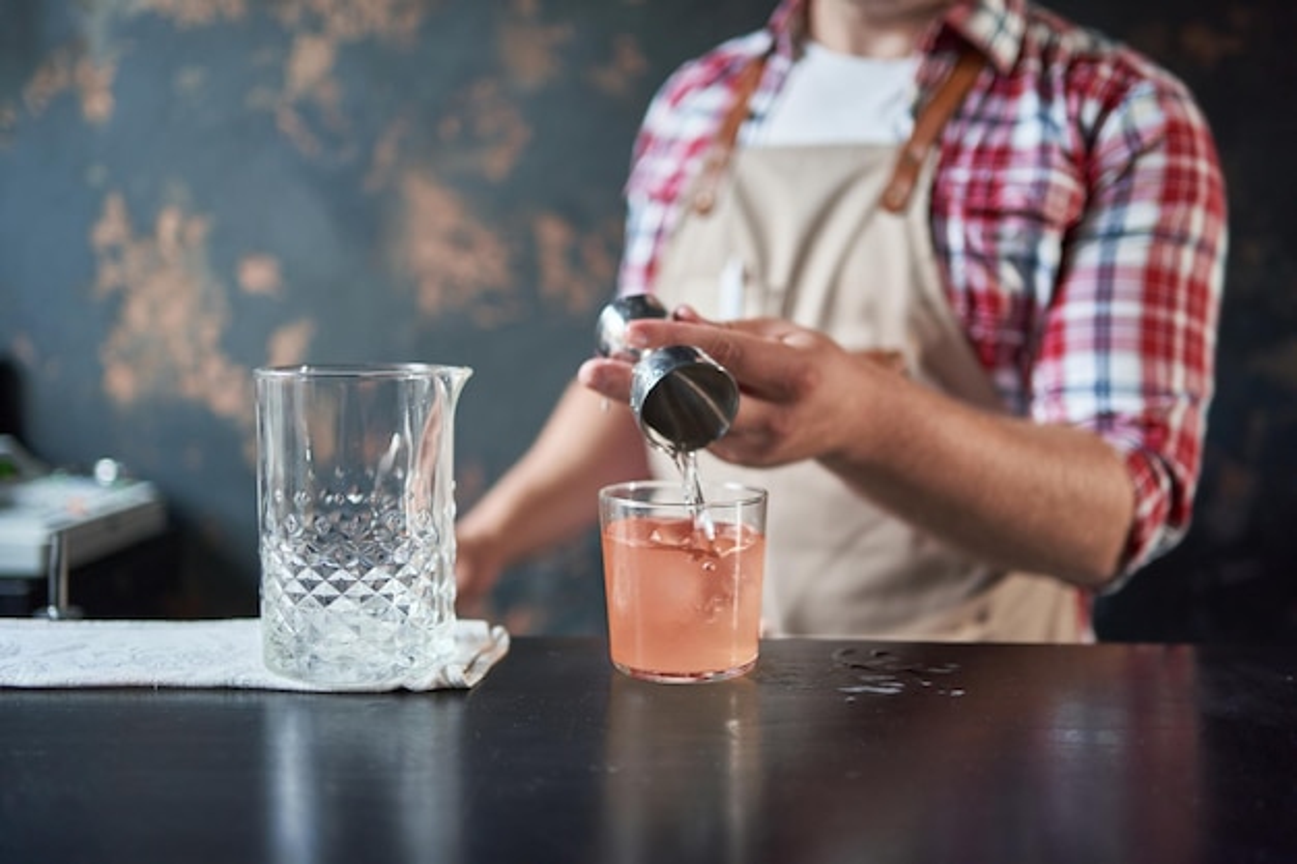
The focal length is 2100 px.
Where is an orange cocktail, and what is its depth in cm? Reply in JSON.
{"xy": [682, 581], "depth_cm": 98.8}
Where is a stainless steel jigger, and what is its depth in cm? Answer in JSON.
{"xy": [670, 382], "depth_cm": 95.9}
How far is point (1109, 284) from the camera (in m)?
1.448
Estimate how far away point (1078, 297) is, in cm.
146.0
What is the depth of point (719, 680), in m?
1.004
